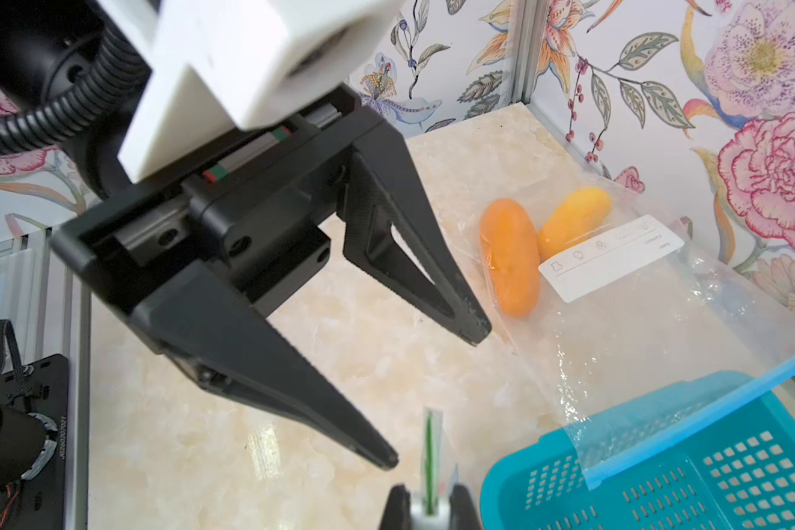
Query: narrower than 10 cm, the mango seen at [508, 233]? Yes or no?
Result: Yes
Query: Please tell me the depth of the mango seen at [508, 233] as seen from the camera.
Result: About 47.2 cm
